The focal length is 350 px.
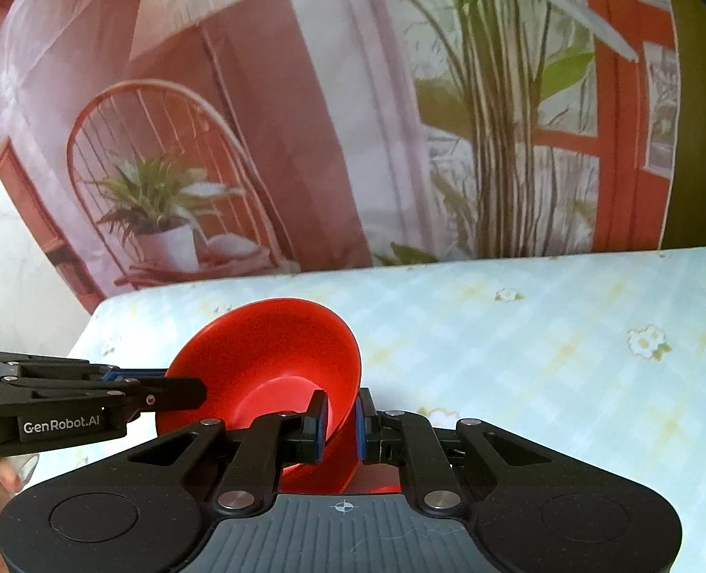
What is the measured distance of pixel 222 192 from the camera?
0.442 meters

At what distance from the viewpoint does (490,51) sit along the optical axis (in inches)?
10.05

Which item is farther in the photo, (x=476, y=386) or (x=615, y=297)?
(x=615, y=297)

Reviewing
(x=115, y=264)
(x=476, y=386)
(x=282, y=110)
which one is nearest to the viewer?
(x=476, y=386)

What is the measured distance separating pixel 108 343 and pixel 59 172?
369 millimetres

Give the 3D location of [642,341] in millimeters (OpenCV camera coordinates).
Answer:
(247, 39, 219)

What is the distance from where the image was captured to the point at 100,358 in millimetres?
390

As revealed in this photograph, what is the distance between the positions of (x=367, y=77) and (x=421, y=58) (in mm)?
59

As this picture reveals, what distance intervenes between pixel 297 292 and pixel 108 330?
323 millimetres

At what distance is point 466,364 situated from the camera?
10.22 inches

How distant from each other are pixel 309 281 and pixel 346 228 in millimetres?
93

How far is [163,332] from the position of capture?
0.396 meters

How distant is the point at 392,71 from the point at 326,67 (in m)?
0.067

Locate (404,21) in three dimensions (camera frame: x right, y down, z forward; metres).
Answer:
(0.050, -0.252, 0.259)

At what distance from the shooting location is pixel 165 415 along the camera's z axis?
16.2 centimetres

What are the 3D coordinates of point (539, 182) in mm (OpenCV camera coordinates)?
(200, -115, 327)

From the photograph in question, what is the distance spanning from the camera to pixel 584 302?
0.271 metres

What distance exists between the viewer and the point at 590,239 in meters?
0.340

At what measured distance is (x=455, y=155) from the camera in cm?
34.2

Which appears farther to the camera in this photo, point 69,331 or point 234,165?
point 69,331

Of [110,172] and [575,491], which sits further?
[110,172]

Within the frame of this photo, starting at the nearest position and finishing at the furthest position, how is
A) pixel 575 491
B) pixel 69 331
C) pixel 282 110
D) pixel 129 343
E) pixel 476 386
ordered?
pixel 575 491
pixel 476 386
pixel 282 110
pixel 129 343
pixel 69 331

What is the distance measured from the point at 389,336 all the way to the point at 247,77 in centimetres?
31.5
